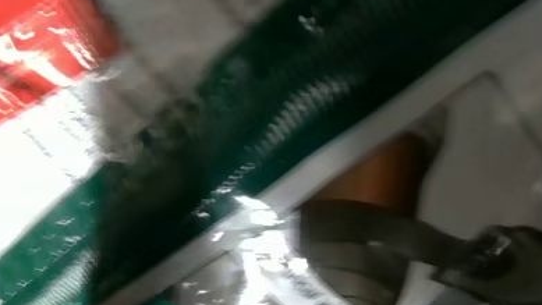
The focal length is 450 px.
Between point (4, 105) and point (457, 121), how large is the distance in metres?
0.07

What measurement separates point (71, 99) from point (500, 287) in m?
0.08

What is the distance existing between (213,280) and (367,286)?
0.03 m

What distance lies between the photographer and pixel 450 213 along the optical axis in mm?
73

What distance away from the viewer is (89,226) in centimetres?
8.2

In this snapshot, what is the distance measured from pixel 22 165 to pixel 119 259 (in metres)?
0.03

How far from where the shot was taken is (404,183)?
7.1 centimetres

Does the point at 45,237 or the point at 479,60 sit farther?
the point at 45,237

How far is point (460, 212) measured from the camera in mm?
73

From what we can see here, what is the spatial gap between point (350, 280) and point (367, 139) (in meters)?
0.03

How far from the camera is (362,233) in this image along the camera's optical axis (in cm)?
7.4

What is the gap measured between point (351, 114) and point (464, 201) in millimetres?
23

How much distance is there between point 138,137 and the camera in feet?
0.24

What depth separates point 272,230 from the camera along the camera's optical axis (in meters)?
0.08

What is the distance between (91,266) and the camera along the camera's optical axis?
8.6 centimetres

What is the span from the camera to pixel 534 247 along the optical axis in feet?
0.24

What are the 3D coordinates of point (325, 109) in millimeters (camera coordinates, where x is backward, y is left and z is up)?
(-68, -8, 6)

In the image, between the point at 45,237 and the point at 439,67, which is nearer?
the point at 439,67

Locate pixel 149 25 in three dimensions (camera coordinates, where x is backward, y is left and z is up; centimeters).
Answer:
(-6.7, 1.8, 1.8)

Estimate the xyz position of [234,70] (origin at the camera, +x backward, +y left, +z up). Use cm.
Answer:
(-6.8, 0.5, 1.2)
